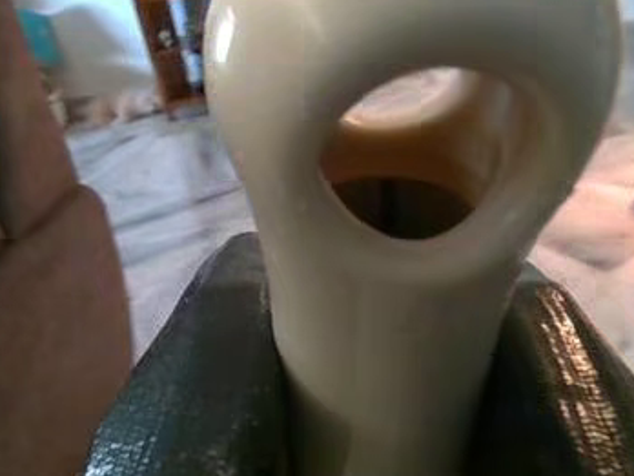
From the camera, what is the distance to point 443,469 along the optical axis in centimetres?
7.6

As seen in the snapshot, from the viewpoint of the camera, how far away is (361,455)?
0.070 metres

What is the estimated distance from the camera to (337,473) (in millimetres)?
72

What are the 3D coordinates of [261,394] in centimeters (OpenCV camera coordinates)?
(-0.5, 1.4, 6.6)

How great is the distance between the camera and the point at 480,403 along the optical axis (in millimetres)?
74

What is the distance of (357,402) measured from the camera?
66mm

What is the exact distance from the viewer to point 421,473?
74 mm

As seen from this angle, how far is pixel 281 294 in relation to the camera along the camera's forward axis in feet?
0.206

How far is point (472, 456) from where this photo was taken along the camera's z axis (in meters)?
0.077

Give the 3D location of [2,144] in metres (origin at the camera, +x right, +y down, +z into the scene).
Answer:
(-0.418, -0.124, 0.984)

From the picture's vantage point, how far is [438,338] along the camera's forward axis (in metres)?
0.062
